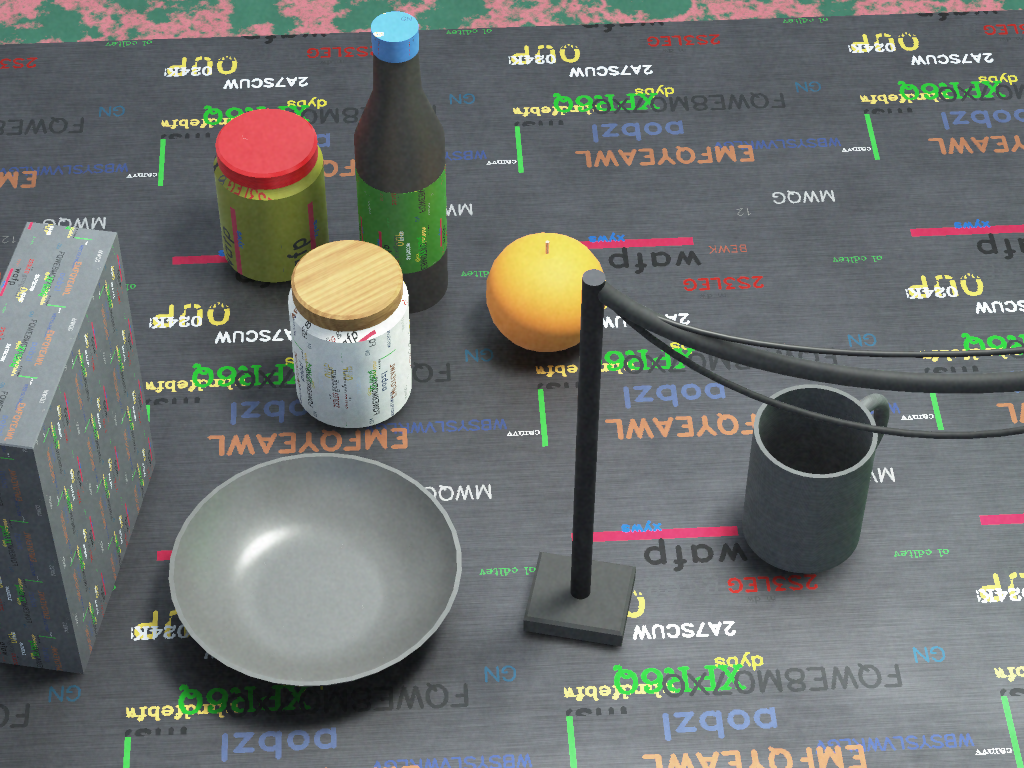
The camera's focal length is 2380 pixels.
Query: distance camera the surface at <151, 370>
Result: 1.61m
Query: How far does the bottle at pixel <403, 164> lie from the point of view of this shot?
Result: 1.54m
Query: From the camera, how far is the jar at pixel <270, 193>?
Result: 1.60m
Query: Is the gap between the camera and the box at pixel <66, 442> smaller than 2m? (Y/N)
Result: Y
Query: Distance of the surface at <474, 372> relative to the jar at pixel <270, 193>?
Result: 0.18m
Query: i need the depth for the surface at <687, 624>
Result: 1.47m
